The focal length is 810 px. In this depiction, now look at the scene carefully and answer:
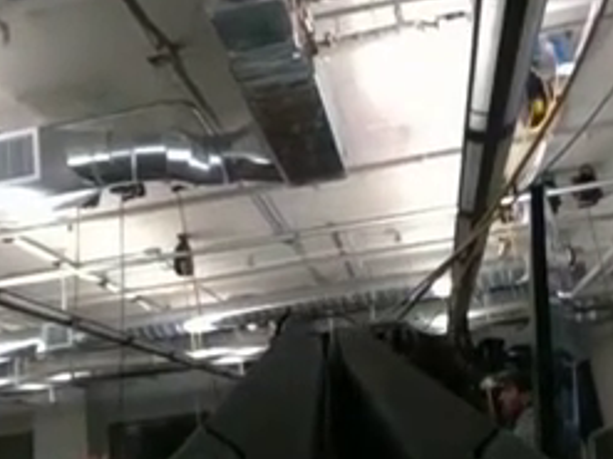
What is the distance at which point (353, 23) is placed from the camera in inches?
124.05

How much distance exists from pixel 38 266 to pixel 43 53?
213.7 centimetres

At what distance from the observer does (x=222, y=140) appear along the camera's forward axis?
358.1 centimetres

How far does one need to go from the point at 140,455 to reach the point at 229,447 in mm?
4963

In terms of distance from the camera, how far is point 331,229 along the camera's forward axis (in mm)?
5091

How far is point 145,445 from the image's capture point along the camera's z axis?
476.7 cm

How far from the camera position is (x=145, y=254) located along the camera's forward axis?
5055mm

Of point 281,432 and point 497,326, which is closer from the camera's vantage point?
point 281,432

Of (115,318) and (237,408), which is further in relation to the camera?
(115,318)

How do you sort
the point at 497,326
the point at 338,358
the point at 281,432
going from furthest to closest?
the point at 497,326
the point at 338,358
the point at 281,432

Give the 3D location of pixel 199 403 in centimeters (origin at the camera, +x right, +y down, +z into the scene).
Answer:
(-65.7, 105.7, 487.3)

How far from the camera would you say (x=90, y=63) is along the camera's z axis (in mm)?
3223

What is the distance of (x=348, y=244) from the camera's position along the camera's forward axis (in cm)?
523.5

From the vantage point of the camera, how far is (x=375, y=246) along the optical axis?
5257 millimetres

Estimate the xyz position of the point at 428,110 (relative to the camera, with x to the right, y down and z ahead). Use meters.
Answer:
(0.564, -0.561, 3.828)

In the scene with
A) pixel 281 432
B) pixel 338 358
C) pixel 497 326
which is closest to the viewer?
pixel 281 432

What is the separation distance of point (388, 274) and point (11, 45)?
9.872ft

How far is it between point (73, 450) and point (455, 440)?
5118mm

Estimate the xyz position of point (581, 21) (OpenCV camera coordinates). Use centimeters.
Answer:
(113.1, -86.2, 338.2)

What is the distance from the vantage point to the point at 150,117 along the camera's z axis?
12.044 ft

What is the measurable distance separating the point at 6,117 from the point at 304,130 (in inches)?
52.45

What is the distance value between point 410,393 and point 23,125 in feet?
12.308
